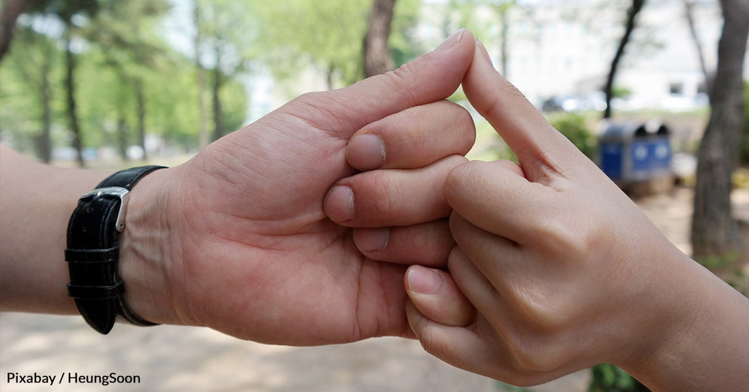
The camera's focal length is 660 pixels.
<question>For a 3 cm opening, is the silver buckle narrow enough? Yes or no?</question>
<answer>Yes.</answer>
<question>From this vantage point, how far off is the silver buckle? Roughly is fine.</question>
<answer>Roughly 26 cm.</answer>
